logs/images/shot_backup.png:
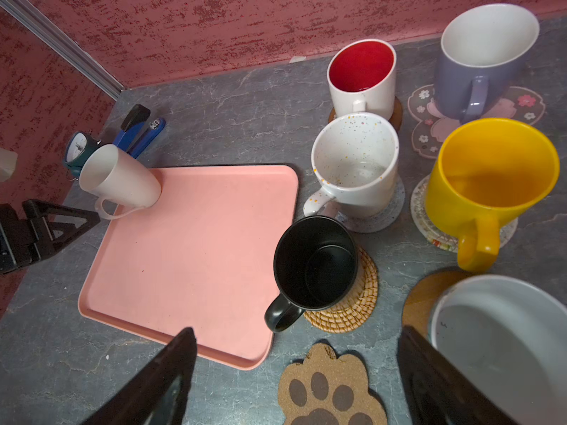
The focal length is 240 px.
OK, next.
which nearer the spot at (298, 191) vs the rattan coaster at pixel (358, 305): The rattan coaster at pixel (358, 305)
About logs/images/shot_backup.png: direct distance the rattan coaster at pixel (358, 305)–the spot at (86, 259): 528 millimetres
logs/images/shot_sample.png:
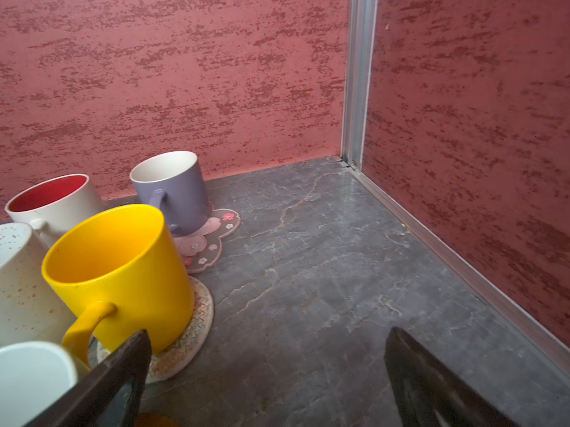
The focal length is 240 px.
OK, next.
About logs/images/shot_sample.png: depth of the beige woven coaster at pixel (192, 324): 218 millimetres
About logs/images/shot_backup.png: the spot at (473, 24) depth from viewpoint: 267 millimetres
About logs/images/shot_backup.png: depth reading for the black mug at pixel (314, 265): 307 millimetres
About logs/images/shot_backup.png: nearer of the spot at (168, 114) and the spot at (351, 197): The spot at (351, 197)
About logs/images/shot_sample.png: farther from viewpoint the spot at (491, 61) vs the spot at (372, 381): The spot at (491, 61)
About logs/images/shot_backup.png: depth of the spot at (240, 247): 371 millimetres
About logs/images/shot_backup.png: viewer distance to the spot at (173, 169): 476 millimetres
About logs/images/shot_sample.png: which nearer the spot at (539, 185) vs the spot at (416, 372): The spot at (416, 372)
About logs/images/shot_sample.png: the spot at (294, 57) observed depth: 421 millimetres
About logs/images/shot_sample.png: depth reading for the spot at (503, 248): 283 millimetres
